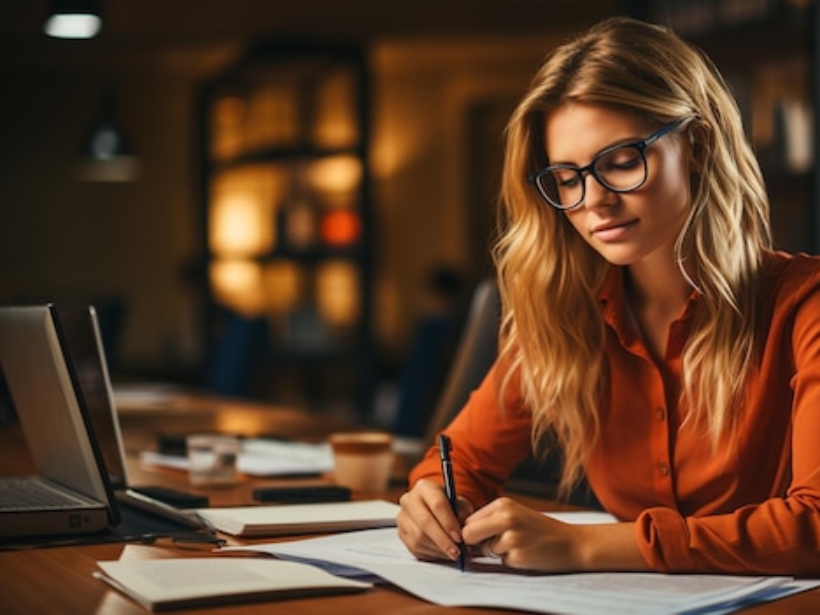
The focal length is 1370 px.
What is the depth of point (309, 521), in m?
1.76
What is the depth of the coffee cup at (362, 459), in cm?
214.6
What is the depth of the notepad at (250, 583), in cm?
136.3
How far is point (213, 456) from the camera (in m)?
2.18
